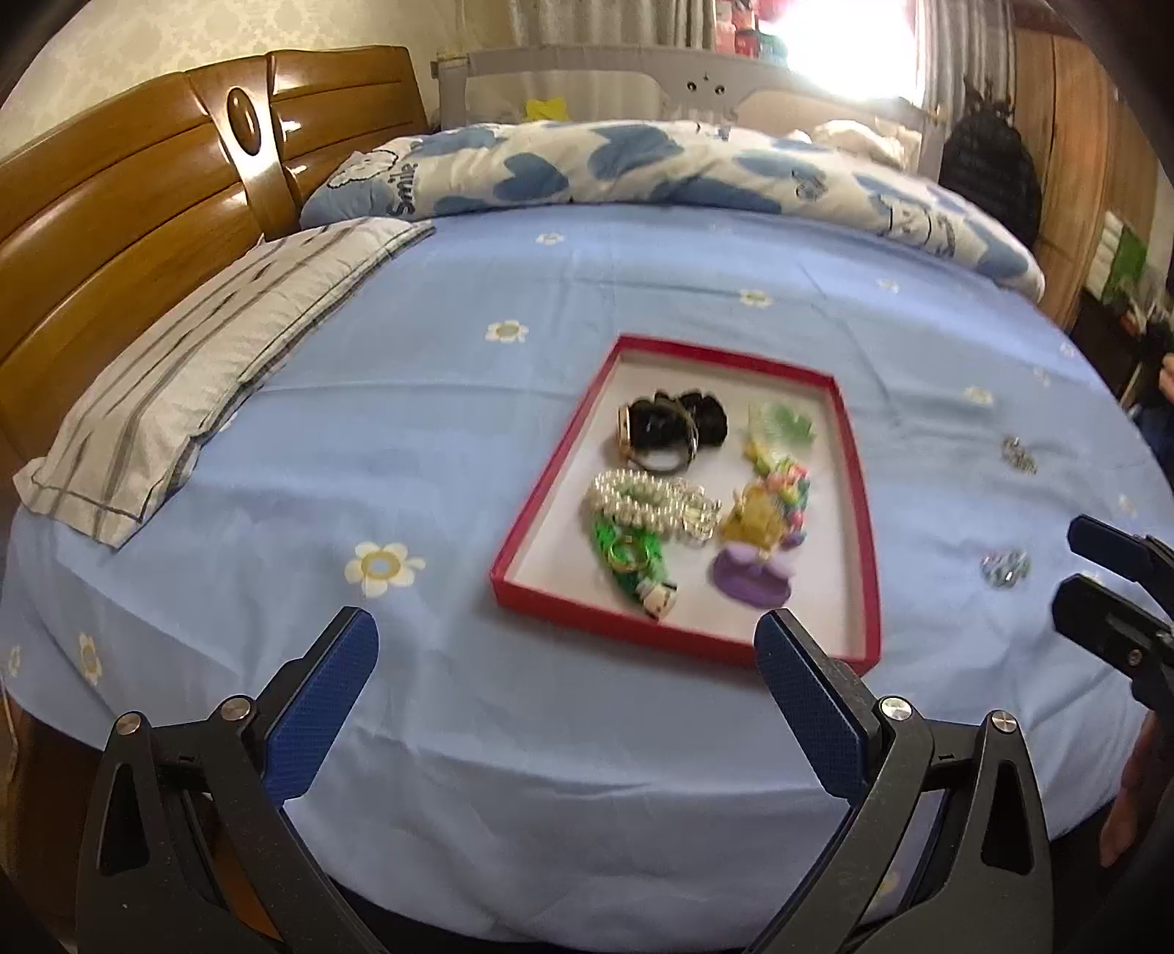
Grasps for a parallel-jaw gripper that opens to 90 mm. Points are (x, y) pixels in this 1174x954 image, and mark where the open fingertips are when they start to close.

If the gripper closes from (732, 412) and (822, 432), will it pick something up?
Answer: Yes

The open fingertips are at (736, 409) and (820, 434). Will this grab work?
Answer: Yes

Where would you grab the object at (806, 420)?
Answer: [[734, 417], [818, 427]]

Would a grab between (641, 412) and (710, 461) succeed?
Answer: Yes

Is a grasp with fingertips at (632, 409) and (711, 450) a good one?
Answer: Yes

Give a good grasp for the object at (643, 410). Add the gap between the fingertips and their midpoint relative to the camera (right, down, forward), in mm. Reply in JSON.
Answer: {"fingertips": [[614, 419], [713, 451]], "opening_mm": 82, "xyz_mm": [73, -37, 338]}

